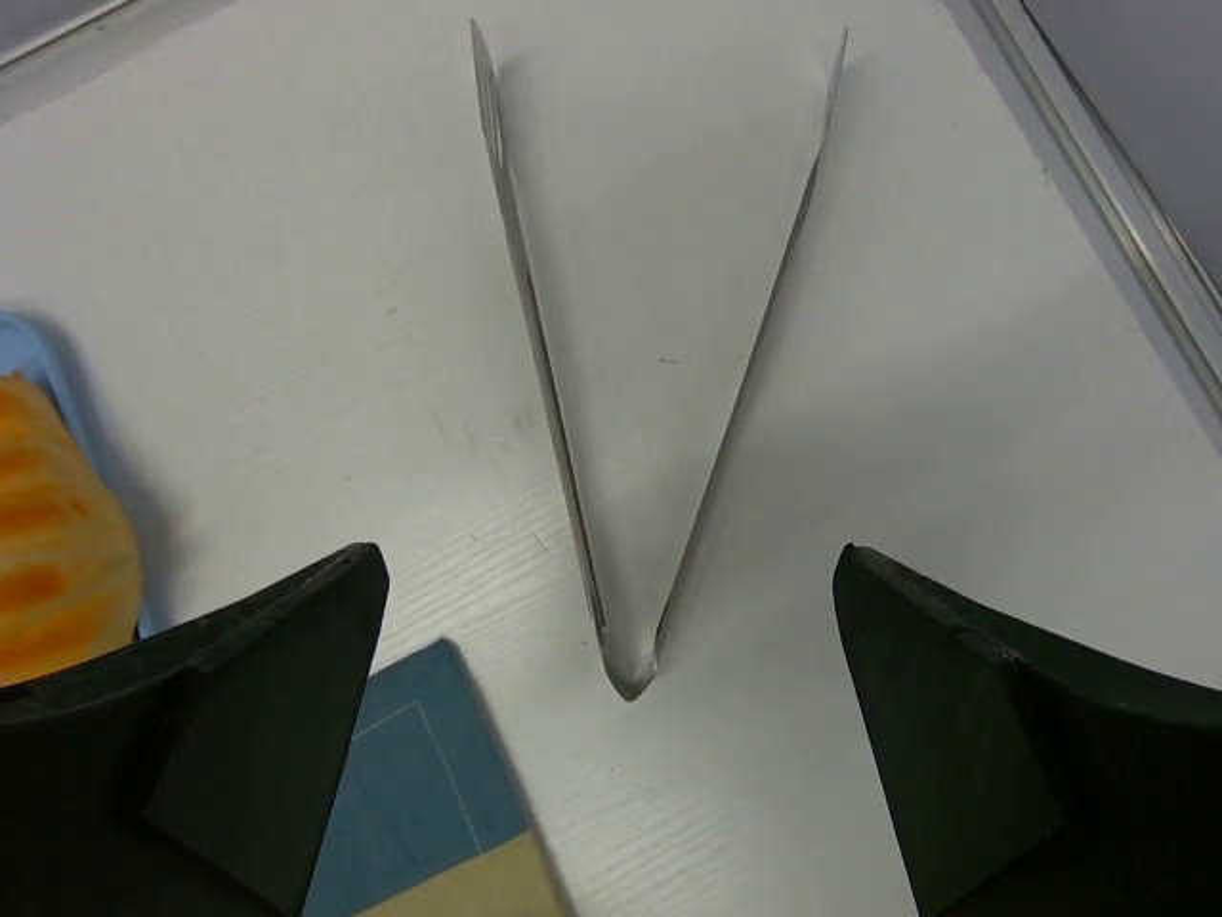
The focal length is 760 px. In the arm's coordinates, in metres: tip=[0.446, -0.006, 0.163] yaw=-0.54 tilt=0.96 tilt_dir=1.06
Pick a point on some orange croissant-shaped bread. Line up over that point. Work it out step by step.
Orange croissant-shaped bread: pixel (69, 562)
Going straight down, the gripper lands at: (632, 546)
Offset right in the image ≈ -0.204 m
Offset up in the image ≈ -0.004 m
Image right, in the arm's axes = (cos(yaw), sin(yaw)) = (cos(-0.54), sin(-0.54)) = (0.858, -0.514)
Image up, in the arm's axes = (-sin(yaw), cos(yaw)) = (0.514, 0.858)
Move = offset right · image right + offset up · image up = -0.204 · (0.858, -0.514) + (-0.004) · (0.514, 0.858) = (-0.177, 0.101) m
New position = tip + move = (0.446, -0.006) + (-0.177, 0.101) = (0.269, 0.095) m
Distance to move = √((-0.177)² + 0.101²) = 0.204 m
Lined up before moving (within 0.02 m)? 0.204 ≥ 0.02, so no
